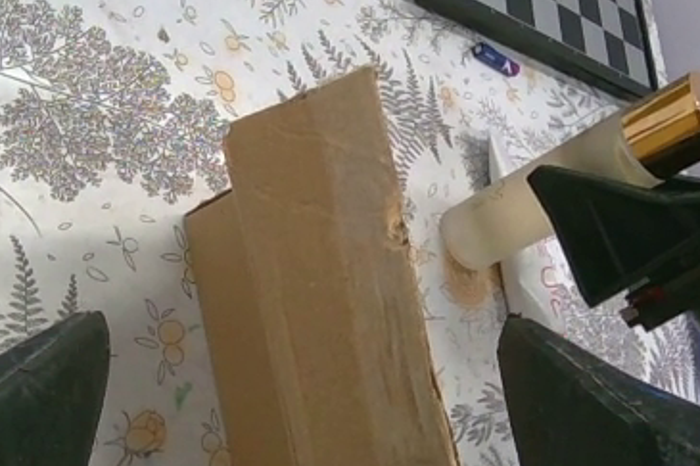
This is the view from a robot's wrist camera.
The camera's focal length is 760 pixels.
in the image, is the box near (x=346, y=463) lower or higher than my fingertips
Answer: In the image, the box near (x=346, y=463) appears lower than the fingertips.
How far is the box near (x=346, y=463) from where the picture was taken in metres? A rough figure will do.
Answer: Depth: 0.20 metres.
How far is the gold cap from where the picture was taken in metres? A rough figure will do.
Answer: Depth: 0.35 metres.
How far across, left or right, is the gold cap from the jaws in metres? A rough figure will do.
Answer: It's 0.18 metres to the right.
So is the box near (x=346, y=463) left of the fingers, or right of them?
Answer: Hmm, right.
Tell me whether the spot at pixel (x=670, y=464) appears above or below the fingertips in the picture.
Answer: The spot at pixel (x=670, y=464) appears below the fingertips in the picture.
